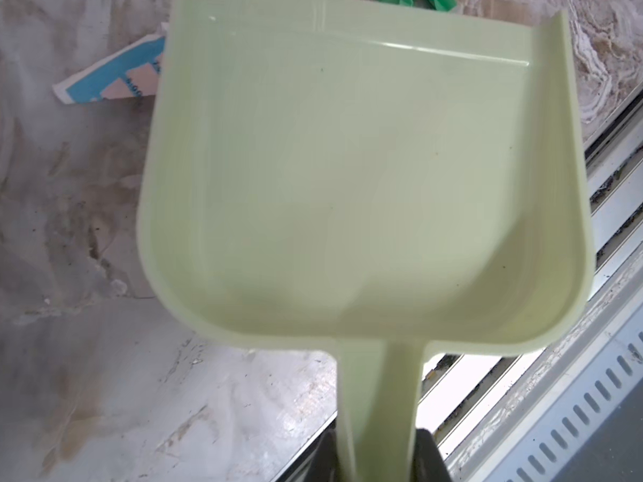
(1) Along the viewing direction, how far away is the pale green dustpan located at (x=354, y=177)?
Solution: roughly 11.7 cm
(2) Along the viewing direction, how far away is the printed scrap located at (x=115, y=78)?
Solution: roughly 19.3 cm
(3) Along the viewing direction, how far away is the surface at (x=125, y=194)?
Solution: roughly 21.1 cm
